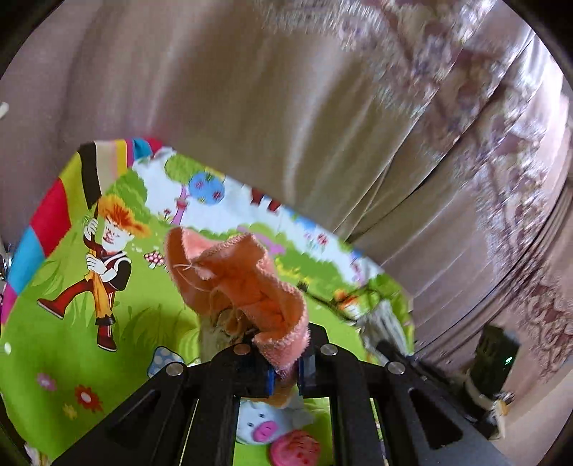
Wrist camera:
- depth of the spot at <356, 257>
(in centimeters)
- 77.3 cm.
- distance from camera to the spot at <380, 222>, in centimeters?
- 67.8 cm.
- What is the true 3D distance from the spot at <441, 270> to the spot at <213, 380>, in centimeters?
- 94.0 cm.
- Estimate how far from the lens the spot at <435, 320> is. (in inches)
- 36.1 in.
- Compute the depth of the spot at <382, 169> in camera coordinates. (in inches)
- 20.4 in.
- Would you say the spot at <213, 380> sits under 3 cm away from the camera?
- Nope.
